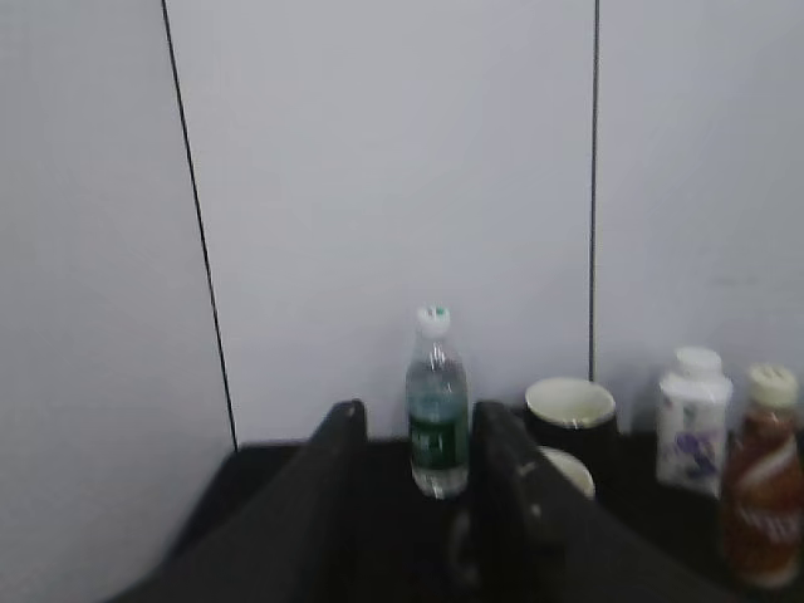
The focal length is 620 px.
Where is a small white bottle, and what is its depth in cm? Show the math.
Pixel: (696, 390)
Edges: (685, 488), (700, 348)
Span in pixels = sqrt((700 - 685)^2 + (488 - 348)^2) = 141 px
Physical span: about 13.2 cm
Distance from the camera = focal length * physical span / span in pixels = 620 * 13.2 / 141 = 58.0 cm
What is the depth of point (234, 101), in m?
0.616
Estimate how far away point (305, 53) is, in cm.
60.3
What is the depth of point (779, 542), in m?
0.457
